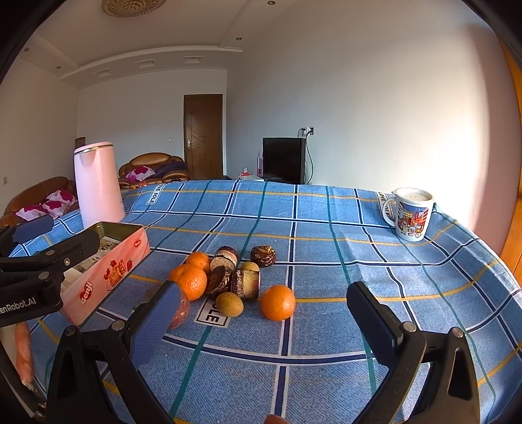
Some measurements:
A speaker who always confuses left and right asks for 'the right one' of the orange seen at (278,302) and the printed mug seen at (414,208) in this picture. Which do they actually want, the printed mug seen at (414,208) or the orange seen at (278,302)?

the orange

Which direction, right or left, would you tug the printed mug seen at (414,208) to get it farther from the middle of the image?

right

